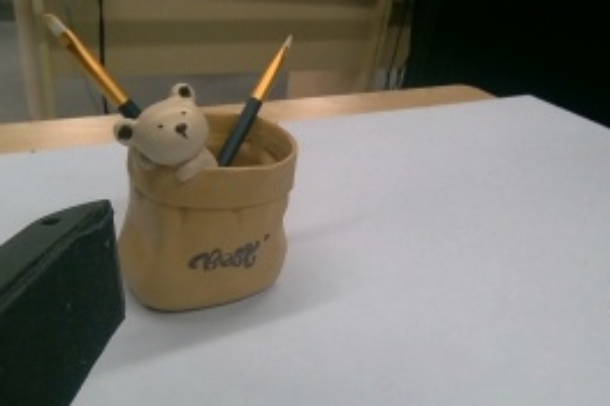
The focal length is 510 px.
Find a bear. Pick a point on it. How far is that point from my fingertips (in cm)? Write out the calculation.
Where the fingertips would meet: pixel (362, 222), depth ≈ 11.2 cm
Bear: pixel (165, 135), depth ≈ 18.9 cm
Ahead = object depth - fingertip depth = 18.9 - 11.2 = 7.7 cm
Right of the fingertips ≈ -6.7 cm
Down from the fingertips ≈ -3.1 cm
Total distance = sqrt(ahead^2 + right^2 + down^2) = sqrt(7.7^2 + (-6.7)^2 + (-3.1)^2) = 10.7 cm
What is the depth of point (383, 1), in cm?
185.6
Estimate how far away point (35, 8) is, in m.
1.325
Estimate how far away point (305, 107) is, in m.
0.564
